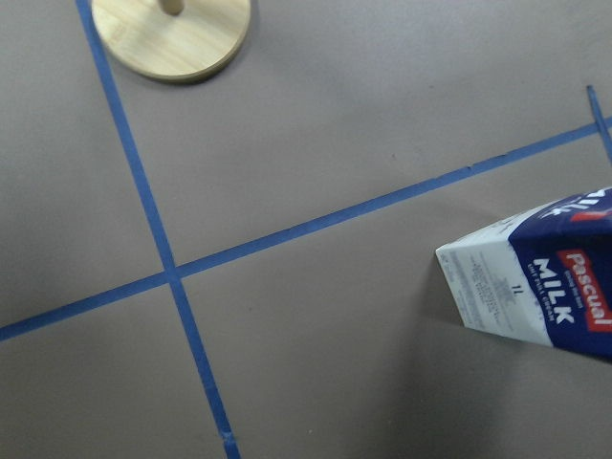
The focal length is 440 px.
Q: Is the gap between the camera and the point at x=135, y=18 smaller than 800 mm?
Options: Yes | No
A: Yes
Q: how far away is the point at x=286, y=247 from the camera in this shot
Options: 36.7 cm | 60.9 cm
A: 36.7 cm
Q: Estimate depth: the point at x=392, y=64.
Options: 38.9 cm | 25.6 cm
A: 38.9 cm
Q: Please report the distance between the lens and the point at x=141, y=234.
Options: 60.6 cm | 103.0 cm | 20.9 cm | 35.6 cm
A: 35.6 cm
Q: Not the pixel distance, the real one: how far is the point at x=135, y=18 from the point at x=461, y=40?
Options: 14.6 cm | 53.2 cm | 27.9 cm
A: 27.9 cm
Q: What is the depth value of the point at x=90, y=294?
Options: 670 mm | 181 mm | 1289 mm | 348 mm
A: 348 mm
